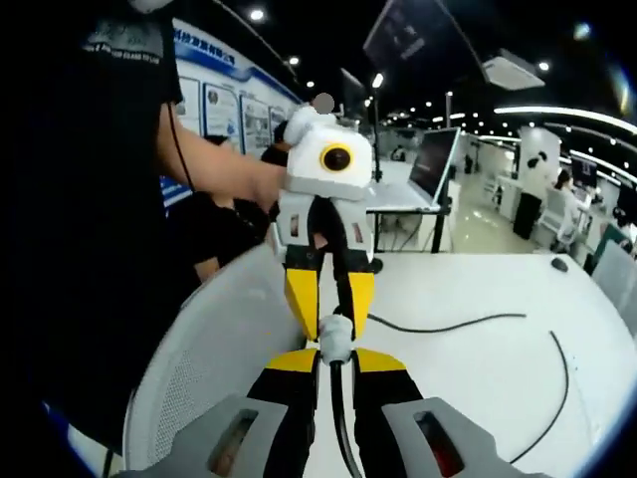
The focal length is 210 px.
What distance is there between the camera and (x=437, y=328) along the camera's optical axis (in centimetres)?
35.1

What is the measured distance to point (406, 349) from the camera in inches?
12.60

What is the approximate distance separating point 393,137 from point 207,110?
13.921ft

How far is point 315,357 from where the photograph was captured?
0.09m

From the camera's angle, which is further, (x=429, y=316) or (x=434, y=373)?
(x=429, y=316)

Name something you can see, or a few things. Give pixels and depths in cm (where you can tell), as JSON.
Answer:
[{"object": "gland", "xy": [337, 334], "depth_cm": 11.5}, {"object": "black cable", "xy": [340, 399]}]

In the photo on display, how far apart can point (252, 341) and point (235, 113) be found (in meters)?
2.39

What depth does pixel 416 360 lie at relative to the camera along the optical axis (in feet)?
0.97

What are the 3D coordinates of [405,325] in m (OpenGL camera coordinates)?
(0.150, -0.149, -0.369)

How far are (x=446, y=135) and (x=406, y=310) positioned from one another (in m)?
0.51

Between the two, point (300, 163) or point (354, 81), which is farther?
point (354, 81)

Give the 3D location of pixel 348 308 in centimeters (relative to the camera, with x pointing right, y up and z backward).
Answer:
(1.5, -4.4, -14.8)

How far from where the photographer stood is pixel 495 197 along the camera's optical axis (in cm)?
320.9

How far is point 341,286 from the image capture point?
0.16 meters

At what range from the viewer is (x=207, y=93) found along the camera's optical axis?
4.193ft

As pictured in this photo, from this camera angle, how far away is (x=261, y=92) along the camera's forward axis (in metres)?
2.21

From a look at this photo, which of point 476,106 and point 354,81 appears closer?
point 354,81

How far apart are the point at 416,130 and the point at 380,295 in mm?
5041
